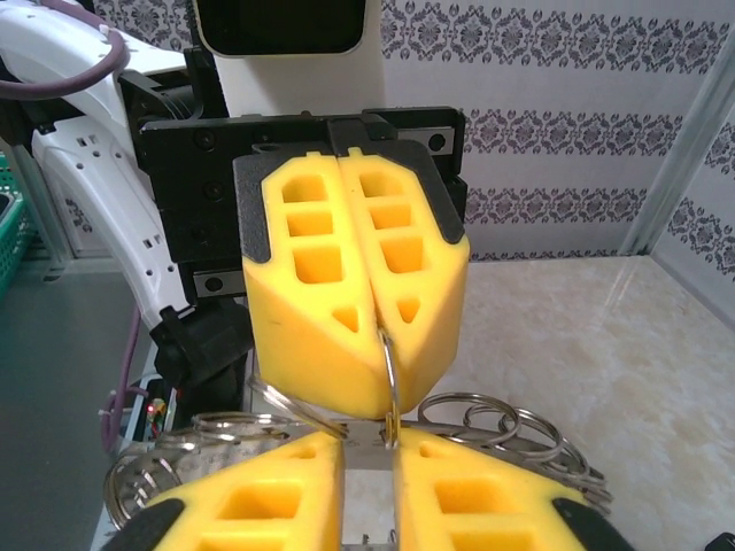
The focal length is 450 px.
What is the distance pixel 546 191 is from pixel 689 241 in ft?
0.894

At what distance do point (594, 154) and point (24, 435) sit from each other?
879 millimetres

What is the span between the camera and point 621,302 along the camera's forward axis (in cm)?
71.2

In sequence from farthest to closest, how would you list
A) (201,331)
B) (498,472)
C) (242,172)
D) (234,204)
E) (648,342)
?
(648,342), (201,331), (234,204), (242,172), (498,472)

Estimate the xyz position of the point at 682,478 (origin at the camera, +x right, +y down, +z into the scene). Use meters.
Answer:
(0.336, 0.211, 0.476)

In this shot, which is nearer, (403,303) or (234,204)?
(403,303)

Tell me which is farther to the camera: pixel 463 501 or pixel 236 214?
pixel 236 214

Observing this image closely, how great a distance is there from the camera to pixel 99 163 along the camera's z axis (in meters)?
0.394

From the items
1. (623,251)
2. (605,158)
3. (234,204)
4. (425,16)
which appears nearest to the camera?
(234,204)

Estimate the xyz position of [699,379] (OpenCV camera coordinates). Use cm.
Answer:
(44.0, 13.1, 59.1)

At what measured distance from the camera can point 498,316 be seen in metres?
0.666

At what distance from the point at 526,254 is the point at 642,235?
0.228m

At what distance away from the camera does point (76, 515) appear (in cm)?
40.3

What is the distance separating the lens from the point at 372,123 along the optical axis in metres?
0.130

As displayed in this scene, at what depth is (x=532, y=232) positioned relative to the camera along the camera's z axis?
841 mm

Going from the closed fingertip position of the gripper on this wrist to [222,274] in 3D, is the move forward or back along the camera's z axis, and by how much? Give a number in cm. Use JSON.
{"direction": "forward", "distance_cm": 6.6}

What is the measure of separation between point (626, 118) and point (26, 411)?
0.918 meters

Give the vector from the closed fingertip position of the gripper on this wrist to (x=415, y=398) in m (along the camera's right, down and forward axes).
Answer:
(0.009, -0.012, -0.004)

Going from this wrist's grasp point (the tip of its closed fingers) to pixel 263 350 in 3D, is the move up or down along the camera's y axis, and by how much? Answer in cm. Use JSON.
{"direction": "up", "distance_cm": 2.0}

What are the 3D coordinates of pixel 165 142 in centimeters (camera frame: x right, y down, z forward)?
(-5.6, -3.8, 12.5)

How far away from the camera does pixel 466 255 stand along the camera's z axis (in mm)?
100

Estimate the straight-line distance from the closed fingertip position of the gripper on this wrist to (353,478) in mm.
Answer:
393

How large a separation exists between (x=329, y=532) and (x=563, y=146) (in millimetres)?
795

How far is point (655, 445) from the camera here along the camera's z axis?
1.656 feet

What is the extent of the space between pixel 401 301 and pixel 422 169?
43mm

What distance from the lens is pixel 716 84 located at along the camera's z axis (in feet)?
2.301

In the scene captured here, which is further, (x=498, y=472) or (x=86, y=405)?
(x=86, y=405)
